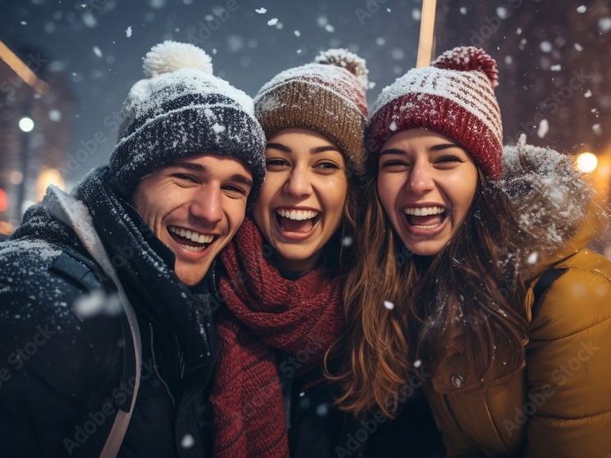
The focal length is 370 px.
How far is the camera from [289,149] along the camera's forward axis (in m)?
2.30

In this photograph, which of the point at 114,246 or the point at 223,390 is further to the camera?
the point at 223,390

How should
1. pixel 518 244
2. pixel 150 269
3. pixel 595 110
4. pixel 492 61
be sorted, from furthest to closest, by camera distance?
pixel 595 110
pixel 492 61
pixel 518 244
pixel 150 269

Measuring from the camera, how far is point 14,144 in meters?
40.3

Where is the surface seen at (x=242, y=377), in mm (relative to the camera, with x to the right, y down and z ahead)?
(-367, 871, 2173)

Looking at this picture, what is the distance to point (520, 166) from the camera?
7.41ft

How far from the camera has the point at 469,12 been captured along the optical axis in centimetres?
1718

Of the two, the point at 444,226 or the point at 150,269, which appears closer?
the point at 150,269

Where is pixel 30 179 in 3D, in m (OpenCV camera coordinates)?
(-33.80, -6.11, 46.55)

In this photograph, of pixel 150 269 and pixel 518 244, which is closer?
pixel 150 269

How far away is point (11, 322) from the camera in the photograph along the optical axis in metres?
1.29

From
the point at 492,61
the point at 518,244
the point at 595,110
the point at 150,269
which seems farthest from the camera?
the point at 595,110

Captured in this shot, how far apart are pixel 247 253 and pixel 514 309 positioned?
155 cm

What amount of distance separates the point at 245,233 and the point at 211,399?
38.6 inches

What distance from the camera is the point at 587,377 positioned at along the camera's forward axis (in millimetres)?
1679

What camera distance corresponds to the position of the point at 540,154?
2.22 m

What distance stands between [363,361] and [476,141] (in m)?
1.47

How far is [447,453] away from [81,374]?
6.64 ft

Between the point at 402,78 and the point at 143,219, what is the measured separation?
182 cm

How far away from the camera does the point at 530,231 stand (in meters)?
1.95

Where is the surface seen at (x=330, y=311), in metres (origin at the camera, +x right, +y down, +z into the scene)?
(0.16, 0.52, 2.33)

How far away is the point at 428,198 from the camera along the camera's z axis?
83.7 inches

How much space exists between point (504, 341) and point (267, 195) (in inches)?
61.9
